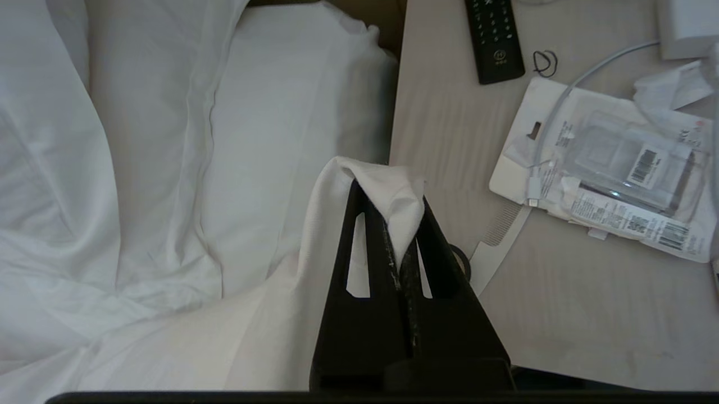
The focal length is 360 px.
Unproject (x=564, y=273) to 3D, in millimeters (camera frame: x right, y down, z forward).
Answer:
(196, 68, 347)

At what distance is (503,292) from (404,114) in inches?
8.75

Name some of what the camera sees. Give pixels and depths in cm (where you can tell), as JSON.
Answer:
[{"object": "plastic packet", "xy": [618, 169], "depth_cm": 33.7}, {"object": "nightstand", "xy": [449, 140], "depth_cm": 40.4}, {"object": "duvet", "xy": [315, 269]}, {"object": "remote", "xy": [495, 38], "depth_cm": 40.9}, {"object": "comb", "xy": [495, 247], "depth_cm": 36.6}]

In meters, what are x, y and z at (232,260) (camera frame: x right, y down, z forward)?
(-0.125, 0.056, 0.351)

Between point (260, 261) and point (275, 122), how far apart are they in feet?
0.469

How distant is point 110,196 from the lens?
0.292 m

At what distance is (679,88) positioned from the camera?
0.337 metres

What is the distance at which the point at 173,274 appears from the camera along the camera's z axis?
1.105 feet

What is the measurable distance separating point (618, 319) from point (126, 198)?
453 millimetres

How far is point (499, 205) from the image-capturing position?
376mm

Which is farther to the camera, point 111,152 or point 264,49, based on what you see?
point 264,49

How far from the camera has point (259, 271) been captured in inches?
13.80

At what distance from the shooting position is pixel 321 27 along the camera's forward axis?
0.415 m

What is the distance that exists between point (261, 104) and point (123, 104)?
0.124 meters

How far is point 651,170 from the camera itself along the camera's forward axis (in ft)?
1.078

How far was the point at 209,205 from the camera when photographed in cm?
35.8

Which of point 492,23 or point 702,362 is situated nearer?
point 702,362
